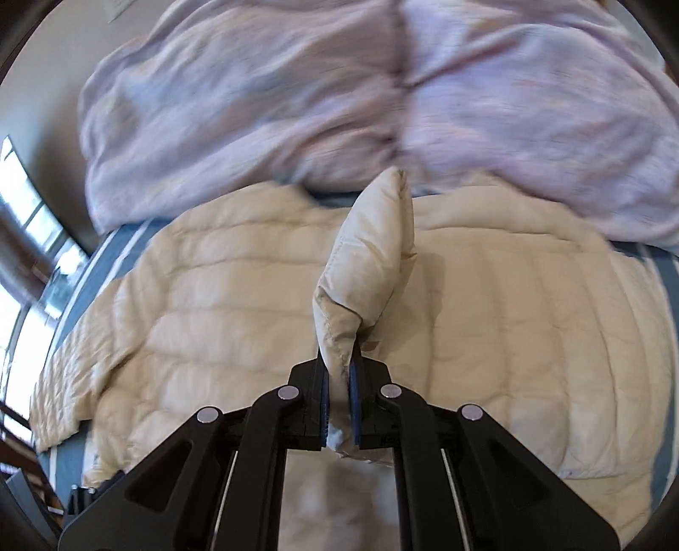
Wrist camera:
Which has the larger distance to the camera, the spot at pixel 450,427 or the spot at pixel 524,325?
=> spot at pixel 524,325
Distance between the spot at pixel 524,325 and the spot at pixel 235,118 please
Answer in centimeters. No need to be exact.
=> 35
Tell me by how much the spot at pixel 299,112 is farther from the camera than the spot at pixel 304,480. Answer in centimeters. No need to be exact.
=> 13
What's the camera's distance to the spot at pixel 235,118? Answer in centimeters. No need to be exact.
=> 25
Depth reading at the spot at pixel 345,404? Answer in centimeters. No need to be exact.
=> 10
please estimate depth for the spot at pixel 447,63
Answer in centimeters. No need to be exact.
=> 18
